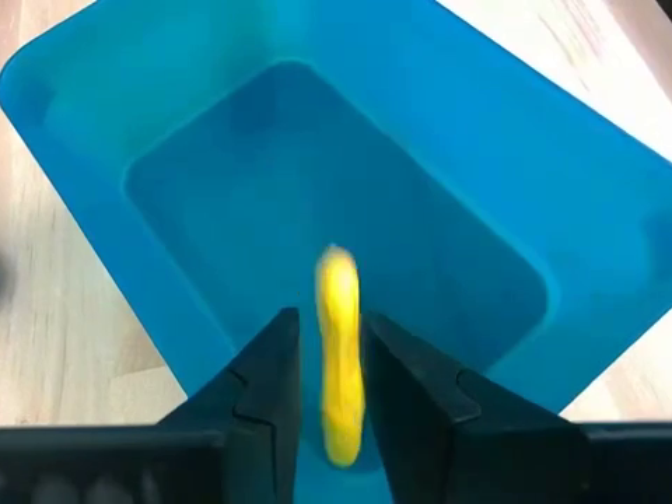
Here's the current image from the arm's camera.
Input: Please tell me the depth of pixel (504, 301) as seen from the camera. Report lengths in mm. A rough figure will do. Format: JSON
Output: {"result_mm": 176}
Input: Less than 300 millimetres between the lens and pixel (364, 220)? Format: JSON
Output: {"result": true}
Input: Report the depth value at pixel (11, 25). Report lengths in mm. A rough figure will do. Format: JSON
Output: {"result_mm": 244}
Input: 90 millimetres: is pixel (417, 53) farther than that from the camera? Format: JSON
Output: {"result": true}
